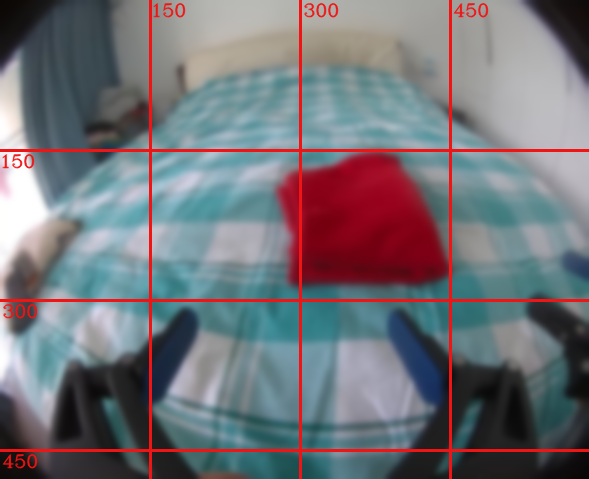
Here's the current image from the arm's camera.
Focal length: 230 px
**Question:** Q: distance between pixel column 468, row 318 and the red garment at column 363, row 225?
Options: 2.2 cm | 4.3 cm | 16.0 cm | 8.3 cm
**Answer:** 16.0 cm

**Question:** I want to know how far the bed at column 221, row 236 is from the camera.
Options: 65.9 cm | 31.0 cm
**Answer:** 31.0 cm

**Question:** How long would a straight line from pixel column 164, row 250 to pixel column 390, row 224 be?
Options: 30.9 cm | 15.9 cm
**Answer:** 30.9 cm

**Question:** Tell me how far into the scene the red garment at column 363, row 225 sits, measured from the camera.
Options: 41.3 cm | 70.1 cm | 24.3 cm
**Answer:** 24.3 cm

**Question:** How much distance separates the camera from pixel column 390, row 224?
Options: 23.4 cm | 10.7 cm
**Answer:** 23.4 cm

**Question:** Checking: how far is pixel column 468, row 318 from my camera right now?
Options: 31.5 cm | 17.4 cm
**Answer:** 17.4 cm

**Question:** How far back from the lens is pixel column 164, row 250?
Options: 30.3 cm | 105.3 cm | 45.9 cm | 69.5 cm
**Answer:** 30.3 cm

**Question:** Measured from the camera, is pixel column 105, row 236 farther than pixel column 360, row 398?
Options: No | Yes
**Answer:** Yes

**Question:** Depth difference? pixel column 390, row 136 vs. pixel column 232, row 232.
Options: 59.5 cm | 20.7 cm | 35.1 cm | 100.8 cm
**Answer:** 20.7 cm

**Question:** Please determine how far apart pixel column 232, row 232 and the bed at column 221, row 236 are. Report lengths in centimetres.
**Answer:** 1.7 cm

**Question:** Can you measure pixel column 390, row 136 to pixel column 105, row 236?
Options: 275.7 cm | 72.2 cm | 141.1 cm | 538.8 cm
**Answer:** 72.2 cm

